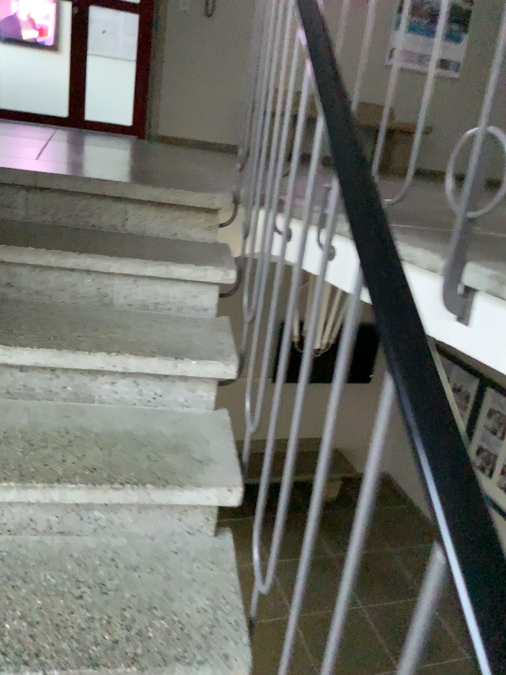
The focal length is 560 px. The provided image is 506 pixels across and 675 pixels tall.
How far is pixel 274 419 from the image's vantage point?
105 centimetres

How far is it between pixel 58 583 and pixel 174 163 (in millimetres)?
1724

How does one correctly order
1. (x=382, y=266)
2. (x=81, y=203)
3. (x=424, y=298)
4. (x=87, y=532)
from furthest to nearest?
(x=81, y=203)
(x=424, y=298)
(x=87, y=532)
(x=382, y=266)

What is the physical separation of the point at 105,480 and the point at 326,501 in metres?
0.58

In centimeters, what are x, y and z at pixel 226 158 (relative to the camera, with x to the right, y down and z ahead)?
(-11, -77, 253)

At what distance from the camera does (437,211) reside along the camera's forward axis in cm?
224

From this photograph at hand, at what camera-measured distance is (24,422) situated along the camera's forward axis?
132 centimetres

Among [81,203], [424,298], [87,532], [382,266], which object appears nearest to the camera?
[382,266]

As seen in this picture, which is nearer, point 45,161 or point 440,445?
point 440,445

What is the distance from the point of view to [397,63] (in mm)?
1391

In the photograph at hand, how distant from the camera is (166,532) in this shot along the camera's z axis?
1.25 m

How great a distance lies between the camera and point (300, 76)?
3.41 ft

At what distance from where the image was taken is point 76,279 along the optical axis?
161cm

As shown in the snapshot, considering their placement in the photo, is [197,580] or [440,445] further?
[197,580]

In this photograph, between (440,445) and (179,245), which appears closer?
(440,445)

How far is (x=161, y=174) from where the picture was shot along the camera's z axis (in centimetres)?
221

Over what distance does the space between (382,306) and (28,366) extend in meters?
1.06

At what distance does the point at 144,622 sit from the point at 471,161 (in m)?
1.11

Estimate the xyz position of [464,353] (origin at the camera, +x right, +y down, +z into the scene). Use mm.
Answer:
(466, 51, 1238)

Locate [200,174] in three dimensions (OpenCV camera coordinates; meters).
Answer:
(-0.21, -0.62, 2.23)

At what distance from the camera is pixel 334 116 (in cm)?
90

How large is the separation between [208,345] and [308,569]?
790 millimetres

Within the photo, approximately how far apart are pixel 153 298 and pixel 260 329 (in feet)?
1.81
